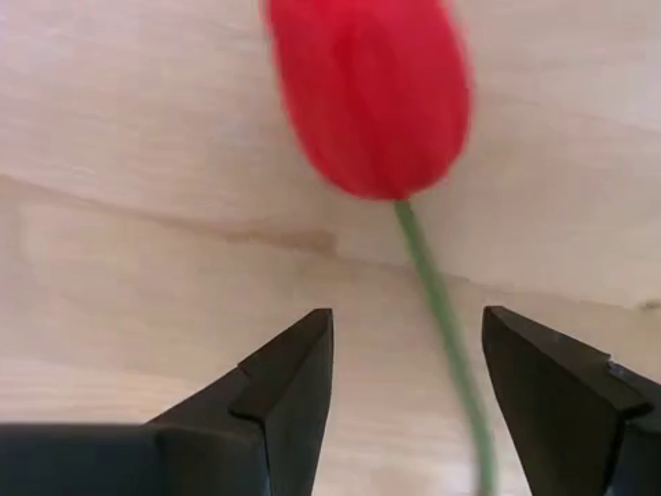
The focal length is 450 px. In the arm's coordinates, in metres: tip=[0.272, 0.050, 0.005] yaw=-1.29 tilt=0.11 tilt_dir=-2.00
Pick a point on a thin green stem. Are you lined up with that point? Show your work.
Thin green stem: at (419, 248)
Where the gripper would land: (394, 294)
Error right in the picture ~ 0.007 m
Error up in the picture ~ 0.015 m
Picture right, in the arm's axes = (cos(yaw), sin(yaw)) = (cos(-1.29), sin(-1.29)) = (0.277, -0.961)
Picture up, in the arm's axes = (-sin(yaw), cos(yaw)) = (0.961, 0.277)
Move = error right * picture right + error up * picture up = 0.007 * (0.277, -0.961) + 0.015 * (0.961, 0.277) = (0.016, -0.003) m
New position = tip + move = (0.272, 0.050) + (0.016, -0.003) = (0.288, 0.047) m
Distance to move = sqrt(0.016**2 + (-0.003)**2) = 0.016 m
Lined up (within 0.02 m)? 0.016 < 0.02, so yes
